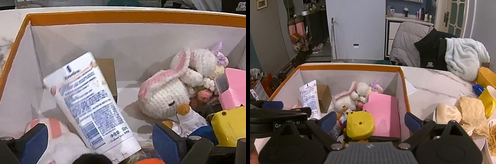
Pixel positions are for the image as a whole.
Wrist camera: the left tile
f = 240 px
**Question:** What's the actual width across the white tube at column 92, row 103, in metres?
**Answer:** 0.050 metres

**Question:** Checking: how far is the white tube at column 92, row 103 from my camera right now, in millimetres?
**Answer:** 233 millimetres

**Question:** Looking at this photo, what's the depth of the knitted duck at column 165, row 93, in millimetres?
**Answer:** 256 millimetres

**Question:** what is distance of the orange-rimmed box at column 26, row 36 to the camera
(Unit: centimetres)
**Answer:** 24.8 centimetres

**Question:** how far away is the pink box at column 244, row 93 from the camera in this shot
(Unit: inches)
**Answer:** 9.0 inches

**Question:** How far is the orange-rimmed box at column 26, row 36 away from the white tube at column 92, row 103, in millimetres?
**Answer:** 102 millimetres

